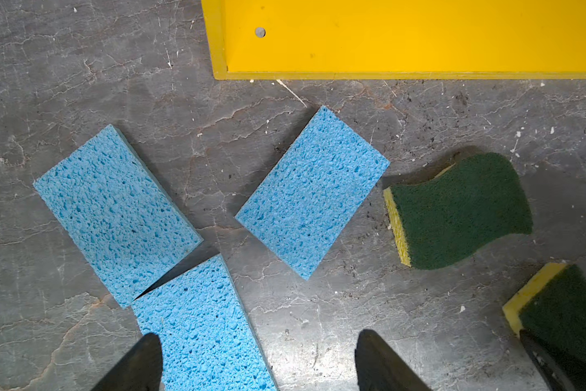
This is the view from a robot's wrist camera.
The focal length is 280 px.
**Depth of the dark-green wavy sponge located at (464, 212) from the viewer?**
229 millimeters

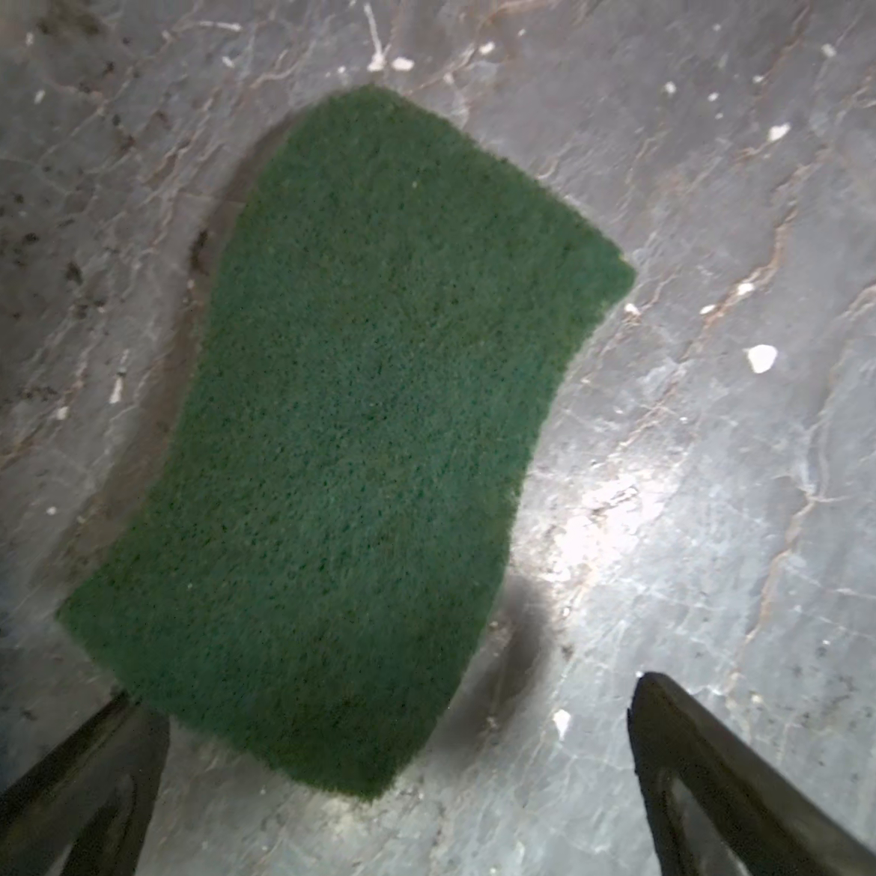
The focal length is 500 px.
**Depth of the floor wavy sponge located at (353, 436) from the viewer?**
110 millimeters

